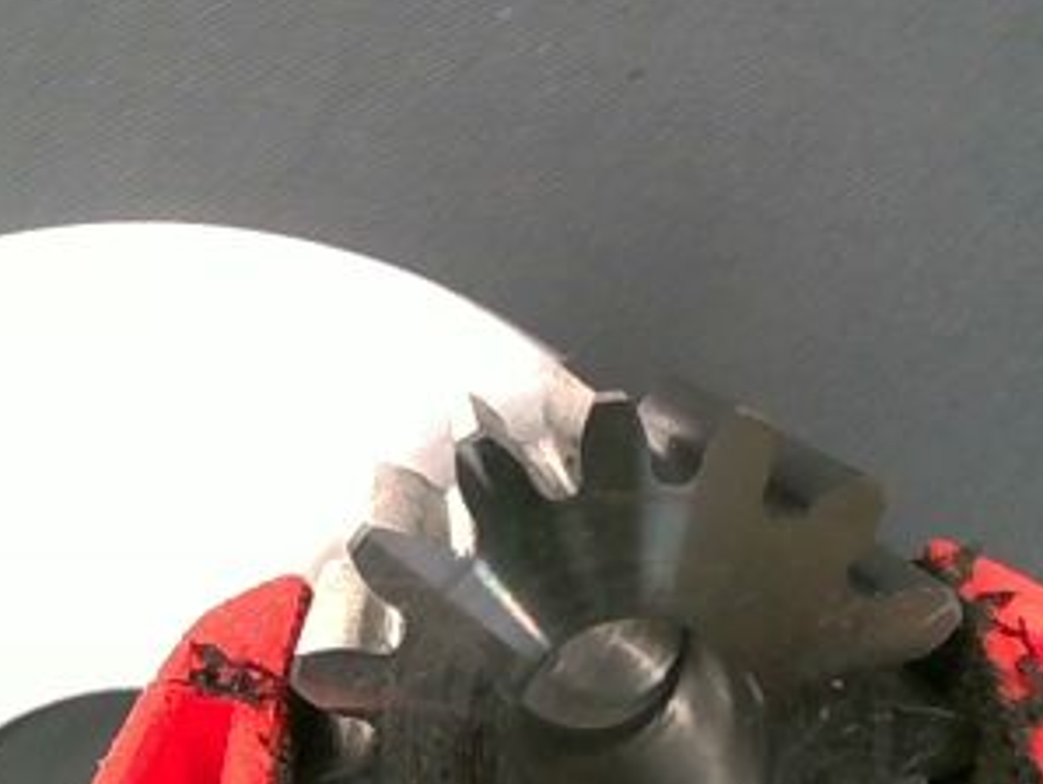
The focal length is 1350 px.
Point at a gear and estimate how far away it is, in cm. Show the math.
Location: (642, 733)
Opposite edges: (328, 744), (962, 726)
Apparent size = √((962 − 328)² + (744 − 726)²) = 634 px
Real size ≈ 3.9 cm
Distance from the camera = focal length × real size / apparent size = 1350 × 3.9 / 634 = 8.3 cm
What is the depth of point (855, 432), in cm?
14.9
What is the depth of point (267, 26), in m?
0.142
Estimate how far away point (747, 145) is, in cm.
14.8
